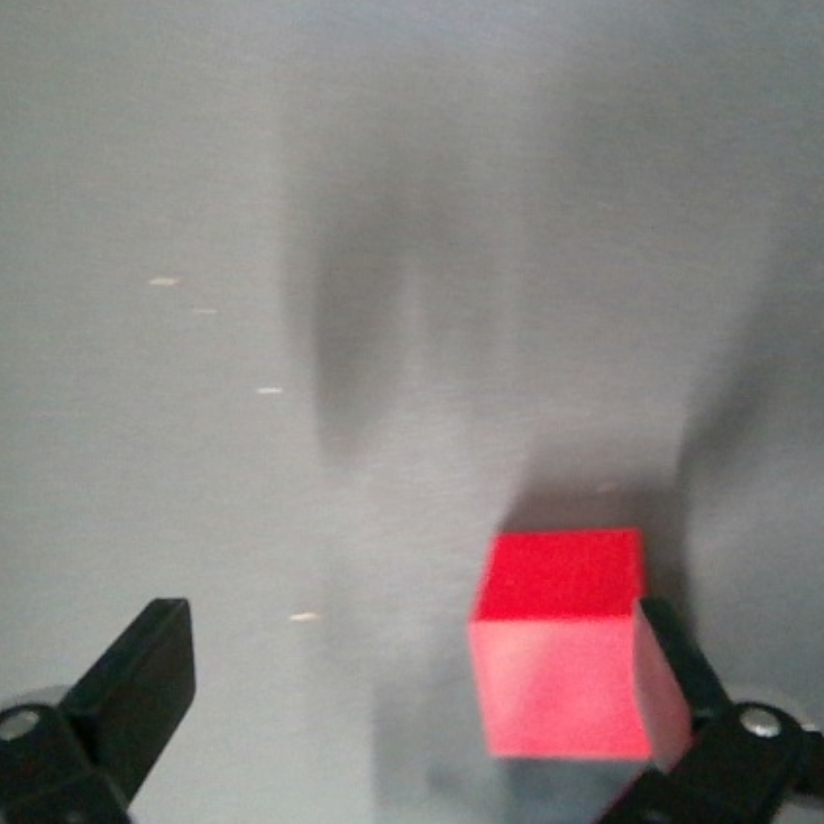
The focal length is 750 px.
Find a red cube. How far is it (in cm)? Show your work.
Pixel: (555, 600)
Edges: (555, 532), (560, 757)
Size in pixels = sqrt((560 - 555)^2 + (757 - 532)^2) = 225 px
Physical size ≈ 4.8 cm
Depth = focal length * physical size / size in pixels = 750 * 4.8 / 225 = 16.0 cm
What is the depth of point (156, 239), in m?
0.181
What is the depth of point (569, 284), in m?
0.163
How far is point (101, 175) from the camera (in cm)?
17.8
